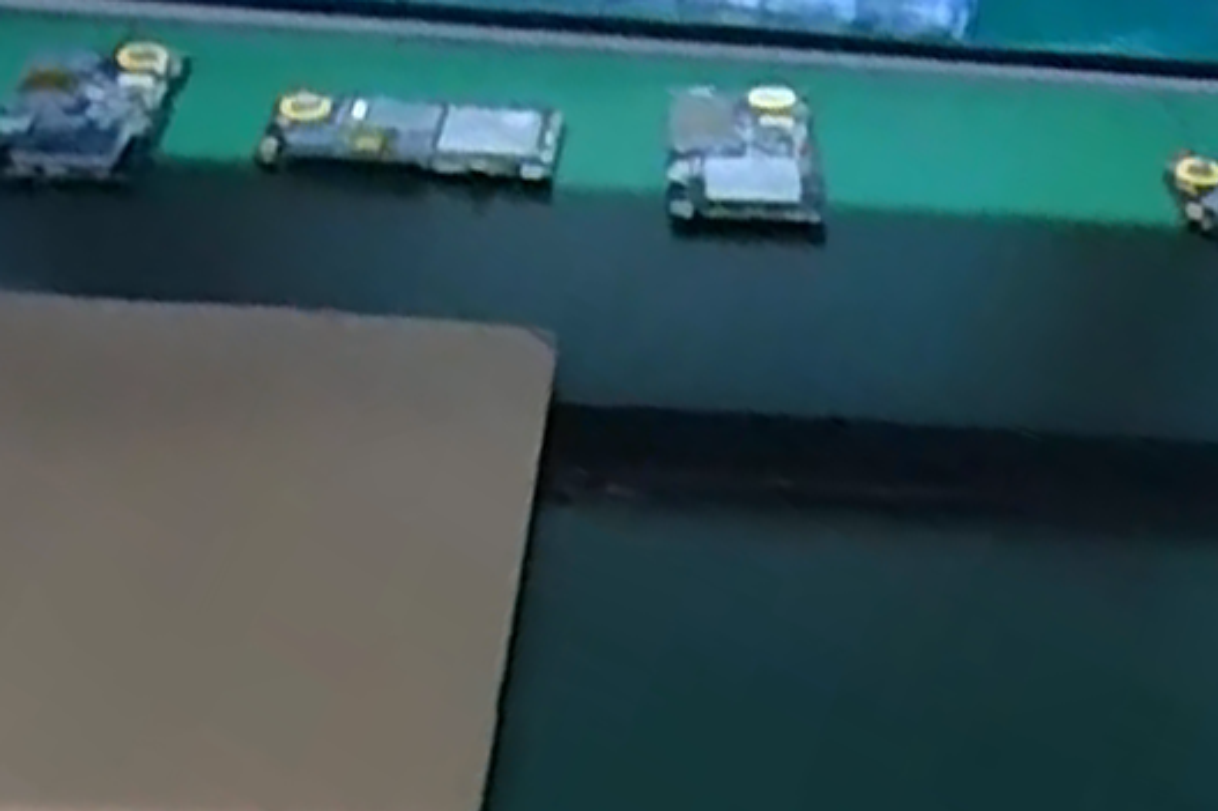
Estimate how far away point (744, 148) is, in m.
0.773
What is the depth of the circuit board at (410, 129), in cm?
75.8
